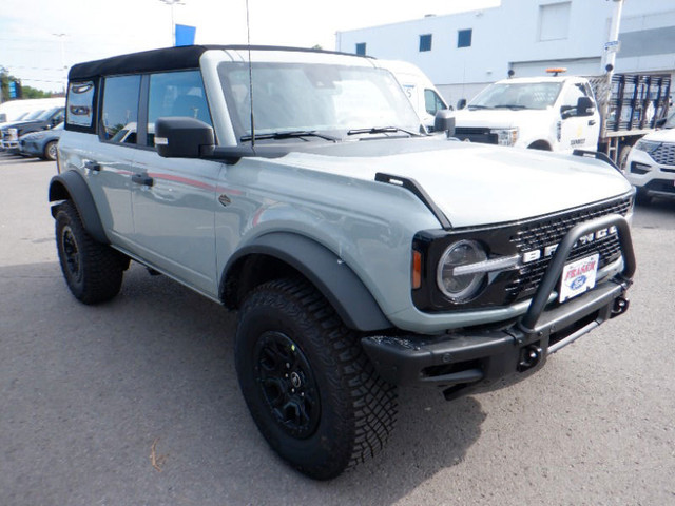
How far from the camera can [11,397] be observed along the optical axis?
3.15 metres

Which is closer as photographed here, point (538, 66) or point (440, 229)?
point (440, 229)

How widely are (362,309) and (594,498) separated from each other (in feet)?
4.47

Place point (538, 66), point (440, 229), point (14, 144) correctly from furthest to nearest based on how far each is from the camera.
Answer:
point (538, 66) > point (14, 144) > point (440, 229)

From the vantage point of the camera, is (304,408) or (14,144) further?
(14,144)

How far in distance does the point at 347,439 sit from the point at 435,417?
0.92 meters

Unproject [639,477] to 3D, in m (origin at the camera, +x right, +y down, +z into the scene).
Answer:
(1.38, 1.03, 2.47)

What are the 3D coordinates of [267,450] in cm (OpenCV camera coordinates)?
(-35, 99, 270)

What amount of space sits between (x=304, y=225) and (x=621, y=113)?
10967 mm

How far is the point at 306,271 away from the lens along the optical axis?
2.20 metres

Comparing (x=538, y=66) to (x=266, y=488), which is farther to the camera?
(x=538, y=66)

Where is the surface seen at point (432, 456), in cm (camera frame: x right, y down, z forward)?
(47, 100, 264)

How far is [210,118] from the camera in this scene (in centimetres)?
289

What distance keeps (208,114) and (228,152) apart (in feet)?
1.24

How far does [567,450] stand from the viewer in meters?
2.67

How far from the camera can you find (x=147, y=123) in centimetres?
354

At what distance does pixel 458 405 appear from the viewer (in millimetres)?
3090

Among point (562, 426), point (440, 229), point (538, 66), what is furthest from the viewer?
point (538, 66)

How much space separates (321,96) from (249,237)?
111 centimetres

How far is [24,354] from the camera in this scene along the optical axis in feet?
12.1

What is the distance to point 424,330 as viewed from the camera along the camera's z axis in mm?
2039

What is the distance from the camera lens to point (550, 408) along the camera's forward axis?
3.04 m

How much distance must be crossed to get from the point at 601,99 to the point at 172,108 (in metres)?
9.61
